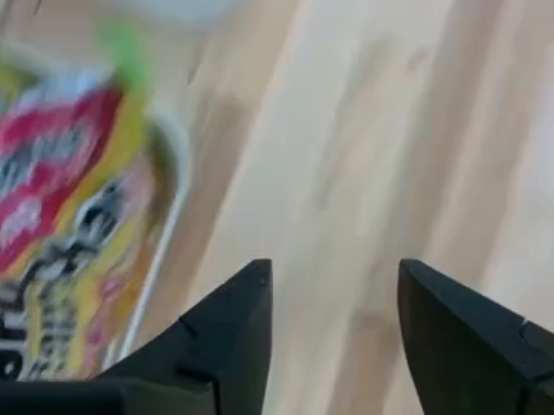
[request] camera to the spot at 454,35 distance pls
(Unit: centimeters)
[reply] 30.1
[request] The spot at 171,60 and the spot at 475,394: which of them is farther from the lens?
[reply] spot at 171,60
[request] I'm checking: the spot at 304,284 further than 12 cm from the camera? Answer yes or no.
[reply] Yes
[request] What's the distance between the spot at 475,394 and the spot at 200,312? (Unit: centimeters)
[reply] 4.3
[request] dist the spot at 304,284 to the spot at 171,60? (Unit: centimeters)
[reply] 13.9
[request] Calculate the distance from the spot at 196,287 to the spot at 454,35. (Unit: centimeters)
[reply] 21.7
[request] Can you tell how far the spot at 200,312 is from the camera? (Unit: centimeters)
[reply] 7.9
